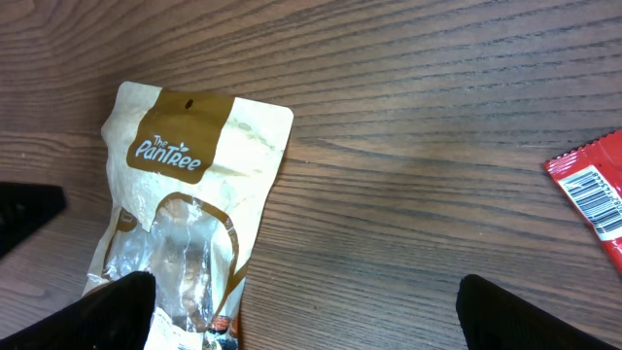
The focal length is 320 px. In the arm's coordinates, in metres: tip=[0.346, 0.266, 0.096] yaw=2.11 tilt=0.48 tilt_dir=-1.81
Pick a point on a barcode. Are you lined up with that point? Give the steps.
Barcode: pixel (595, 197)
Going straight down, the gripper lands at: (368, 215)
Gap right in the picture: about 0.108 m
Gap up in the picture: about 0.018 m
Picture right, in the arm's axes = (cos(yaw), sin(yaw)) = (cos(2.11), sin(2.11)) = (-0.513, 0.858)
Picture up, in the arm's axes = (-sin(yaw), cos(yaw)) = (-0.858, -0.513)
Move = gap right * picture right + gap up * picture up = 0.108 * (-0.513, 0.858) + 0.018 * (-0.858, -0.513) = (-0.071, 0.083) m
Goal = tip + move = (0.346, 0.266) + (-0.071, 0.083) = (0.275, 0.349) m
Length of the move = sqrt((-0.071)^2 + 0.083^2) = 0.109 m
Lined up (within 0.02 m)? 0.109 >= 0.02, so no
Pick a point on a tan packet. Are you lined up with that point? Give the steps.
Tan packet: pixel (195, 142)
Going straight down, the gripper lands at: (368, 215)
Gap right in the picture: about -0.120 m
Gap up in the picture: about 0.044 m
Picture right, in the arm's axes = (cos(yaw), sin(yaw)) = (cos(2.11), sin(2.11)) = (-0.513, 0.858)
Picture up, in the arm's axes = (-sin(yaw), cos(yaw)) = (-0.858, -0.513)
Move = gap right * picture right + gap up * picture up = -0.120 * (-0.513, 0.858) + 0.044 * (-0.858, -0.513) = (0.024, -0.126) m
Goal = tip + move = (0.346, 0.266) + (0.024, -0.126) = (0.370, 0.140) m
Length of the move = sqrt(0.024^2 + (-0.126)^2) = 0.128 m
Lined up (within 0.02 m)? 0.128 >= 0.02, so no
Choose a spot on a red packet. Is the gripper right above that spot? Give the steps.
Red packet: pixel (586, 170)
Going straight down, the gripper lands at: (368, 215)
Gap right in the picture: about 0.104 m
Gap up in the picture: about 0.031 m
Picture right, in the arm's axes = (cos(yaw), sin(yaw)) = (cos(2.11), sin(2.11)) = (-0.513, 0.858)
Picture up, in the arm's axes = (-sin(yaw), cos(yaw)) = (-0.858, -0.513)
Move = gap right * picture right + gap up * picture up = 0.104 * (-0.513, 0.858) + 0.031 * (-0.858, -0.513) = (-0.080, 0.073) m
Goal = tip + move = (0.346, 0.266) + (-0.080, 0.073) = (0.266, 0.339) m
Length of the move = sqrt((-0.080)^2 + 0.073^2) = 0.108 m
Lined up (within 0.02 m)? 0.108 >= 0.02, so no
